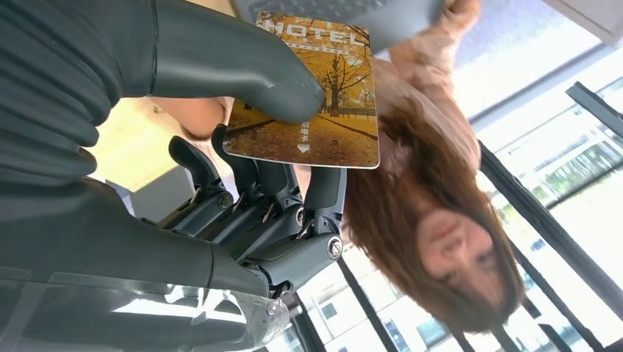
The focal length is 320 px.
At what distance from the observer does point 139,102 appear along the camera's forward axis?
466mm

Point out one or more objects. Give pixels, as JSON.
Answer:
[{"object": "room key", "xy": [308, 87]}]
